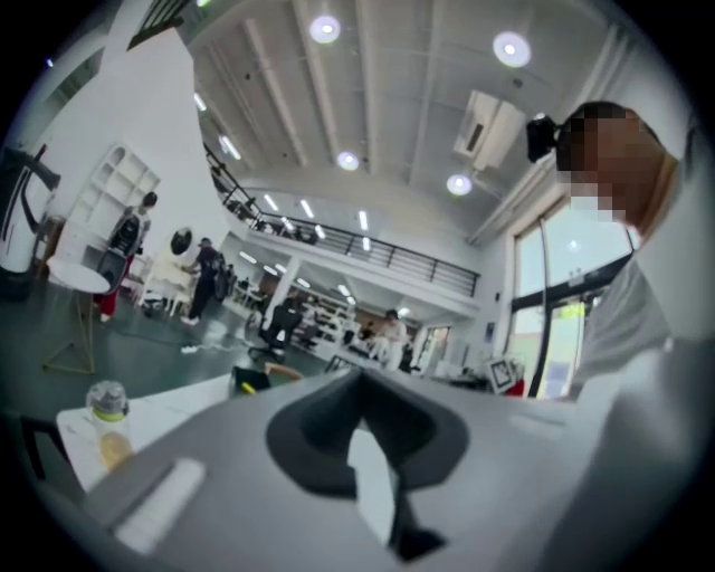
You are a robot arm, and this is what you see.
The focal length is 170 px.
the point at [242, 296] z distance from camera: 759 centimetres.
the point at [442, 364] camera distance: 348 centimetres.
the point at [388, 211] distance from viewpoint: 482 centimetres.
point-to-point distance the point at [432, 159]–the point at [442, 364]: 531 centimetres.
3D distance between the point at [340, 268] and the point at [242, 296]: 642 centimetres.
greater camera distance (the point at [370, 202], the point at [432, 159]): The point at [370, 202].
